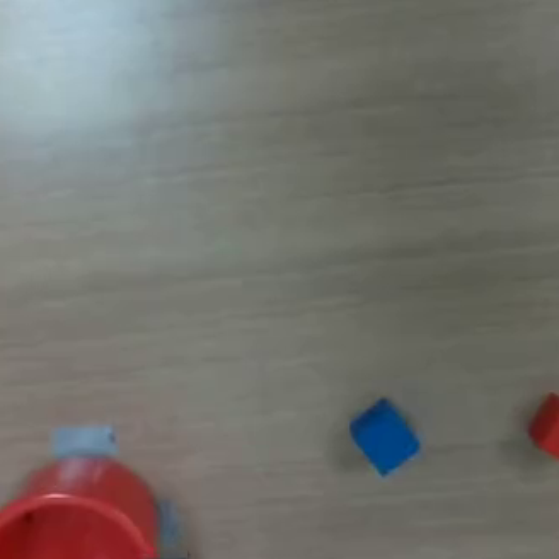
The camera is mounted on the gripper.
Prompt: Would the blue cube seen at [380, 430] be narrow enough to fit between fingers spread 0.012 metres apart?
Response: no

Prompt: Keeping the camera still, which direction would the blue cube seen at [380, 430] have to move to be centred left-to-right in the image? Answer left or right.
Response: left

